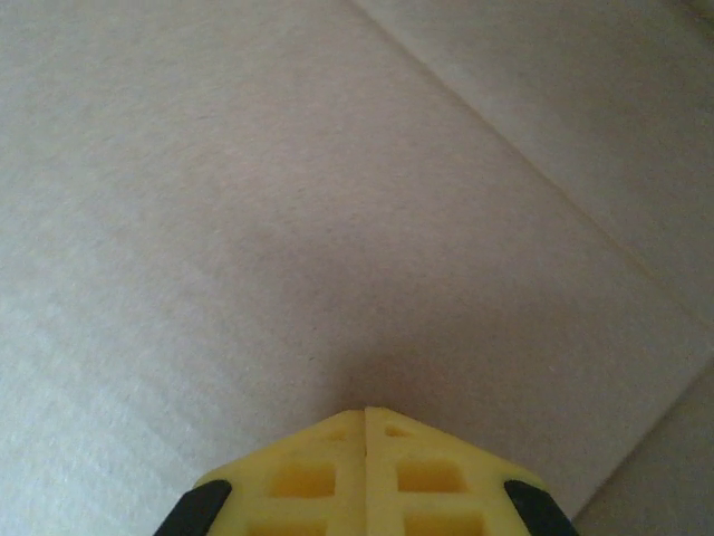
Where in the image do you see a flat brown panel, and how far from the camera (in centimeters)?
(335,223), 9.6 centimeters

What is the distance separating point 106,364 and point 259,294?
0.036 meters

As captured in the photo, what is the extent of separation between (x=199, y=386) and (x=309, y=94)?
6.8cm

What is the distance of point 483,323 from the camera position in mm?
96

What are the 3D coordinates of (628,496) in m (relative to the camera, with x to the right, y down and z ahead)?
(0.060, 0.049, 0.096)

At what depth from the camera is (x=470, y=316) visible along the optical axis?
0.314 feet

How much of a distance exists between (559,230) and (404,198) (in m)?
0.035

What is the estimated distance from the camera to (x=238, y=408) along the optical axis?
0.309 feet

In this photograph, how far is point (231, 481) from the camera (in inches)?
2.50

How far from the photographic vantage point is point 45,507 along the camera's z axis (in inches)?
3.63

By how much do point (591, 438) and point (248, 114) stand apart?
0.103 m

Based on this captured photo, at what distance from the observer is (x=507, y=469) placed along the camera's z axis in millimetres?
66

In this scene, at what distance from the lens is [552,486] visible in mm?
96

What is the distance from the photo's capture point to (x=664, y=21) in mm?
99

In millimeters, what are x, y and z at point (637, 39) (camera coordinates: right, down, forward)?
(64, -53, 99)
